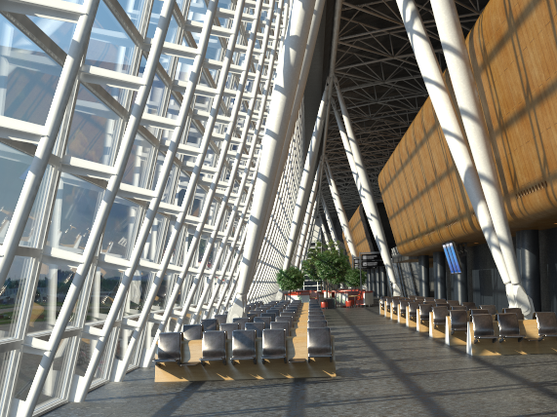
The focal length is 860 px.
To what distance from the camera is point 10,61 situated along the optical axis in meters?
8.48

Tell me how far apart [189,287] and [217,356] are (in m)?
8.53

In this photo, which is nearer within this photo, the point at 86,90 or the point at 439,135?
the point at 86,90

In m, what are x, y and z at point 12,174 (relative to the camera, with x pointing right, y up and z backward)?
(-2.81, 0.35, -9.07)

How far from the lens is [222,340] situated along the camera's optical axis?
50.3 ft

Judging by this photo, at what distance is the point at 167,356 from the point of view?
15.3 meters

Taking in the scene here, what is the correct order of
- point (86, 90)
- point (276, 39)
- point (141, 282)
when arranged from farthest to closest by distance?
point (276, 39)
point (141, 282)
point (86, 90)

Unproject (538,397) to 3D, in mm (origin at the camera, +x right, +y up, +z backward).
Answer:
(3573, -2589, -11687)

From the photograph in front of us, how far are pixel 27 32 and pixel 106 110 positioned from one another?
3.48 meters

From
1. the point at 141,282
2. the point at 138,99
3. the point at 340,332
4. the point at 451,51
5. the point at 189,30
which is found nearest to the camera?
the point at 138,99

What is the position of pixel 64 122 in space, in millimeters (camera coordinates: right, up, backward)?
(-2570, 1030, -10428)

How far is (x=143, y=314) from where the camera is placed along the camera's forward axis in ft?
51.0

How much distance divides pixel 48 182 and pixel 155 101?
519 centimetres

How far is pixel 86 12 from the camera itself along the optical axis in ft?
25.2

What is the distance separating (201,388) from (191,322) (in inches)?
379

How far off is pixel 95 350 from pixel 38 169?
5849 millimetres

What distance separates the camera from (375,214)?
5497cm

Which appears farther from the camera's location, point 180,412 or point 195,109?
point 195,109

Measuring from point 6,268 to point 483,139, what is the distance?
16731 millimetres

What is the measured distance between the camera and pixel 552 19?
16.2 meters

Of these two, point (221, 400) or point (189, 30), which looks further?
point (189, 30)

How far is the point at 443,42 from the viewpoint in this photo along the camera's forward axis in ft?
72.5

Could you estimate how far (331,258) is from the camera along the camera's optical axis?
181 ft
